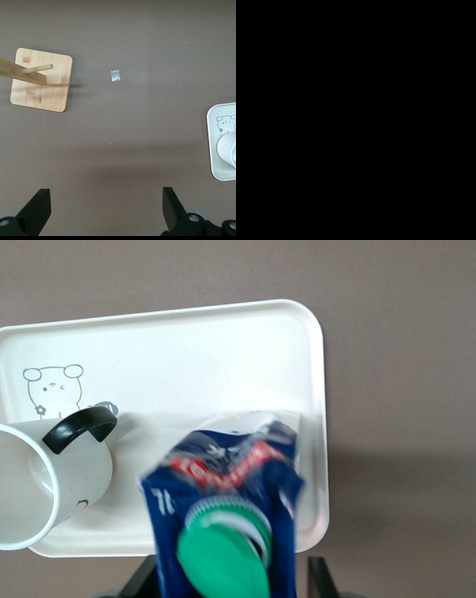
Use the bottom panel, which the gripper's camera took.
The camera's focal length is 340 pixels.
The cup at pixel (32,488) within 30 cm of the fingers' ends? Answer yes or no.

yes

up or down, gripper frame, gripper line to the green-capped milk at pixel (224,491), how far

up by 5.3 cm

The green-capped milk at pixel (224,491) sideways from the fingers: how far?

left by 0.1 cm

